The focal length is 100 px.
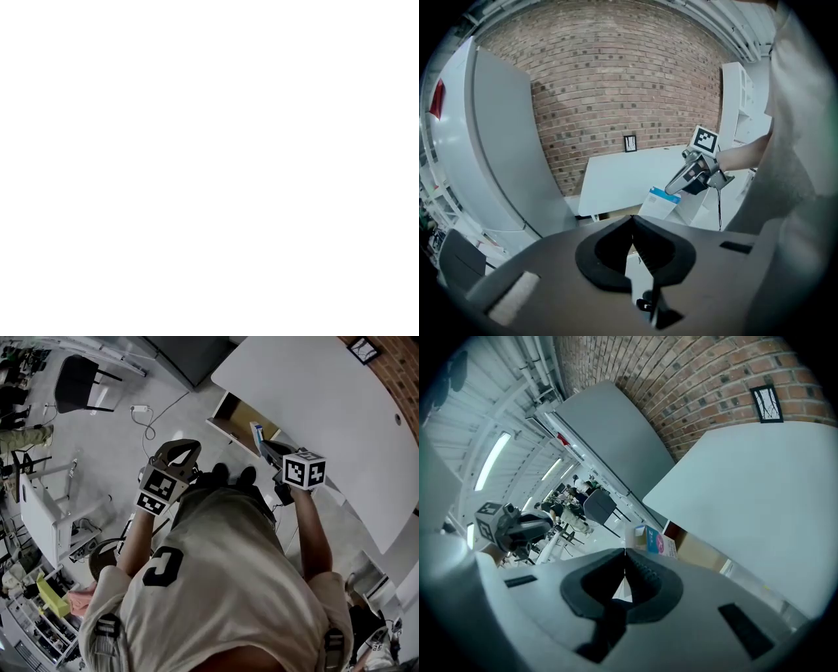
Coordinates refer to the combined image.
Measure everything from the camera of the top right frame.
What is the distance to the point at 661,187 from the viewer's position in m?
0.260

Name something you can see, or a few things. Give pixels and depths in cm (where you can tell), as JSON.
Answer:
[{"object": "box", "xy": [662, 203], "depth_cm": 26.6}, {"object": "tall grey cabinet", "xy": [504, 151]}, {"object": "brick wall", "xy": [616, 86], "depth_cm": 66.0}]

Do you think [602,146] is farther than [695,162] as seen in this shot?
Yes

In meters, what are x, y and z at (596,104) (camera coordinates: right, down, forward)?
(-0.259, -0.483, 0.686)

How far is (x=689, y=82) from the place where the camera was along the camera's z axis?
0.776m

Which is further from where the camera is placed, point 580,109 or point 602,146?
point 602,146

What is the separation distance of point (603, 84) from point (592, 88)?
0.301 ft

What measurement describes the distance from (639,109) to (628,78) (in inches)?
11.17

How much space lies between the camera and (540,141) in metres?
0.658

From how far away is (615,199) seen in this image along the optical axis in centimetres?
40.4

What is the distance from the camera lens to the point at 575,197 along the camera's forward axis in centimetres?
96.2

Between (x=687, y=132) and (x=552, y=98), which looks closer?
(x=552, y=98)

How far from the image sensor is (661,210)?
0.274 m

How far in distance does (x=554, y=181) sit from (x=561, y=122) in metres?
0.511

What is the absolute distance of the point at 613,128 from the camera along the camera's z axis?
0.809 metres

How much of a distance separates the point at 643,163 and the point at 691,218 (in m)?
0.820

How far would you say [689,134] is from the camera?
3.494 feet

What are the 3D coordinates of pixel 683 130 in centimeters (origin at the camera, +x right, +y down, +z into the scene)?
(61.1, -40.3, 101.9)
